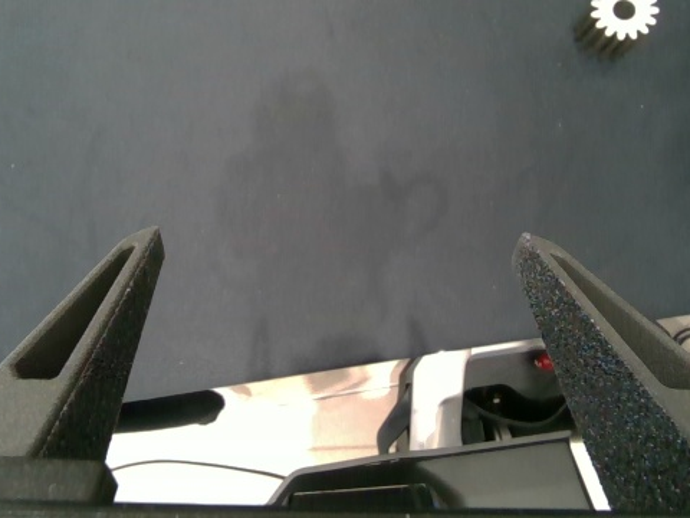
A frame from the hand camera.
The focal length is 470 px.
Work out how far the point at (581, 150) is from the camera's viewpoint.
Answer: 344 mm
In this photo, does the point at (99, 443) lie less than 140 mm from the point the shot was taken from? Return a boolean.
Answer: True
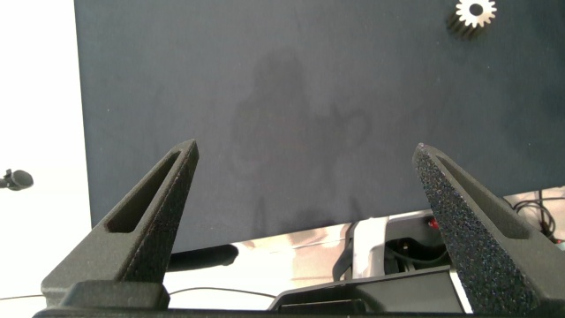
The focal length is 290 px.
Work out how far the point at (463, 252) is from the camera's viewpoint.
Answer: 90 mm
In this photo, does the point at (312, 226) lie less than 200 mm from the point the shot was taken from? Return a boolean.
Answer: False
